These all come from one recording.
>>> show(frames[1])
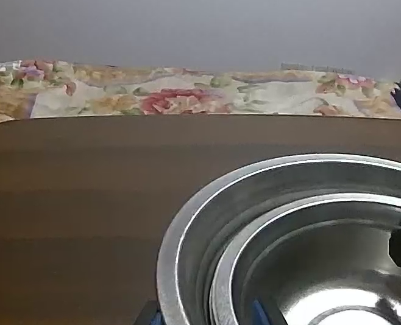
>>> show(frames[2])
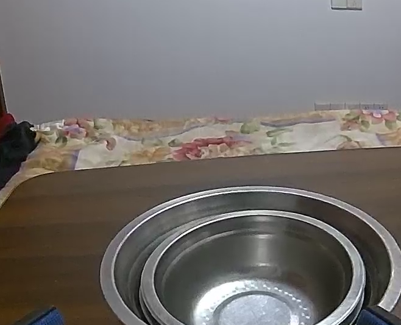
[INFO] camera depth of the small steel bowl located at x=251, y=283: 30 cm
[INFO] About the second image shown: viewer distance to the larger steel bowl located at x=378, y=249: 26 cm
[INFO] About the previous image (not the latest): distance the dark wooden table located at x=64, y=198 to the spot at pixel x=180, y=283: 22 cm
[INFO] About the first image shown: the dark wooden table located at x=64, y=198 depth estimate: 35 cm
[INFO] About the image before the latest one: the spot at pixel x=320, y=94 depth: 145 cm
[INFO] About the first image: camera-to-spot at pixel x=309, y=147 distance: 45 cm
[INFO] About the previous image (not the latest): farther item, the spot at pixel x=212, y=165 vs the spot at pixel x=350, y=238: The spot at pixel x=212, y=165
